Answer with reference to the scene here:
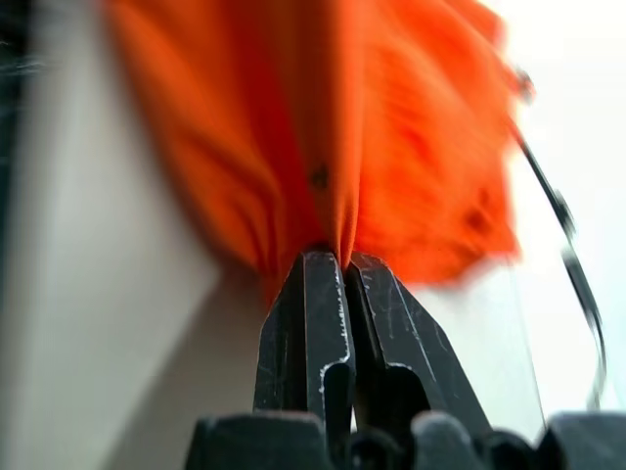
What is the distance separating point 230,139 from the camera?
9.8 cm

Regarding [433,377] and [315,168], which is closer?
[433,377]

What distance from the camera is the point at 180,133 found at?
0.098m

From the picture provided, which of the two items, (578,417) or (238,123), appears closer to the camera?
(578,417)

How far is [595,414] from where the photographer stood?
0.047 meters

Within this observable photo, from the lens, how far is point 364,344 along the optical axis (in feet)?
0.209

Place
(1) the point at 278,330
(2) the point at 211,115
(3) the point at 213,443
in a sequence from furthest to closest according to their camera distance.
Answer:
(2) the point at 211,115, (1) the point at 278,330, (3) the point at 213,443

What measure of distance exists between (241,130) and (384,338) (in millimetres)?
63

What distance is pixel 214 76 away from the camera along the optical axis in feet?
0.322

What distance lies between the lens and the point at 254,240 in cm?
10.3

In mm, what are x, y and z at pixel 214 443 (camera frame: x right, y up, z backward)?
(-11, -24, -44)

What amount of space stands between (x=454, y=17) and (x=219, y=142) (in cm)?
13.4

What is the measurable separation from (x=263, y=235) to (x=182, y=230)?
0.021 m

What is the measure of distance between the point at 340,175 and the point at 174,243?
1.93 inches

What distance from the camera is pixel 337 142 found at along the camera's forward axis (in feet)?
0.257

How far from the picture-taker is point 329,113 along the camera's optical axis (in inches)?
3.08

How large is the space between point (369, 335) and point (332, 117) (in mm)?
43

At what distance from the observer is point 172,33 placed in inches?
3.81

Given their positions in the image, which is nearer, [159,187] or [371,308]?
[371,308]

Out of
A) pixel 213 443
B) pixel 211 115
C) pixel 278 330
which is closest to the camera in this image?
pixel 213 443

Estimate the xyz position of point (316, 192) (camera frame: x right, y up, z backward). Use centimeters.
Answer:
(0.2, 0.8, -8.2)

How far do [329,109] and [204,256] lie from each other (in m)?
0.051

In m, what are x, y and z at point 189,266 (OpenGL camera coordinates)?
(-0.031, -0.009, -0.102)
